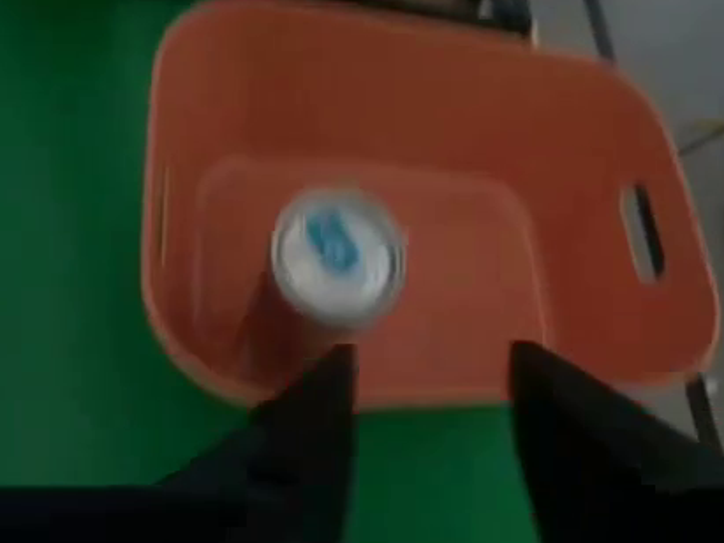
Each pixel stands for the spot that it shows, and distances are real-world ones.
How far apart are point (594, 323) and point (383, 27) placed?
0.213 metres

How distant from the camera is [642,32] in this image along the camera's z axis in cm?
195.6

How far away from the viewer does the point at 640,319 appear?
31.9cm

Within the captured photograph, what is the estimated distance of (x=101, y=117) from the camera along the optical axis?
1.136 feet

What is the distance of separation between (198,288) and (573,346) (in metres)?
0.233

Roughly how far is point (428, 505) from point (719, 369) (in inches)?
60.13

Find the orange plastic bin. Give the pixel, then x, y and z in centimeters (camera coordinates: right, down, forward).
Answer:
(569, 159), at (13.1, -7.1, 36.0)

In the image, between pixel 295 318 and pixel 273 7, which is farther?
pixel 273 7

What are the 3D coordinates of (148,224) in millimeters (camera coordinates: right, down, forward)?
(-77, -17, 207)

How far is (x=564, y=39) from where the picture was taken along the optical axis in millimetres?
1821

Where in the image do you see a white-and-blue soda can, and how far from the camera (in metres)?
(337, 258), 0.212 metres

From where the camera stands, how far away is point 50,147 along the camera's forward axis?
13.00 inches

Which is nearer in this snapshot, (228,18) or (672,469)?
(672,469)

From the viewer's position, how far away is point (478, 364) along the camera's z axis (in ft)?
1.178

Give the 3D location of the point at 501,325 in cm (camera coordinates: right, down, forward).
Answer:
(9.1, 3.5, 37.5)

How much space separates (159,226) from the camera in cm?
21.7

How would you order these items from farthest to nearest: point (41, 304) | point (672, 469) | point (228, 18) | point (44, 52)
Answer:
point (44, 52) → point (41, 304) → point (228, 18) → point (672, 469)

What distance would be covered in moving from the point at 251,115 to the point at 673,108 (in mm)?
1935

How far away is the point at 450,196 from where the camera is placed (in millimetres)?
397
